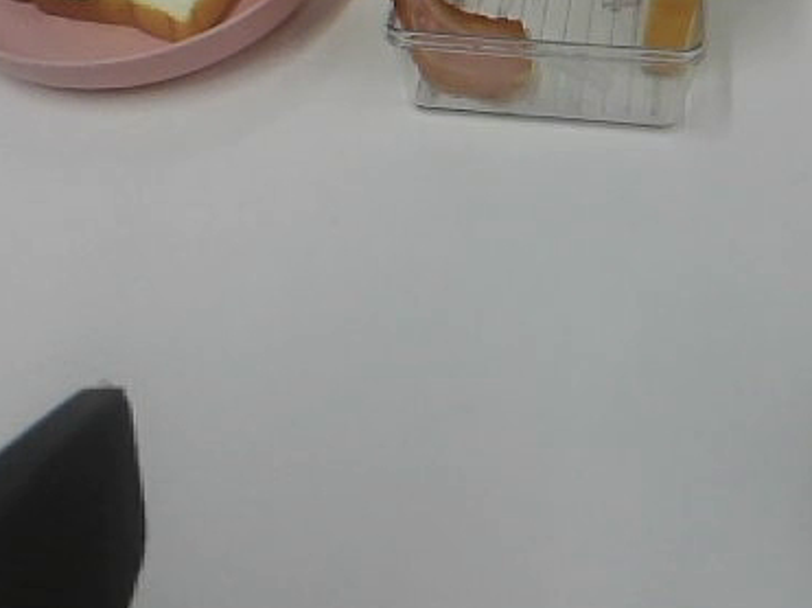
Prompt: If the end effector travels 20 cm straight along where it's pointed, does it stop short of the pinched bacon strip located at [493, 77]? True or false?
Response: True

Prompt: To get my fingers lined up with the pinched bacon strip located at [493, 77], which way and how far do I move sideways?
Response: Right 0.7 in

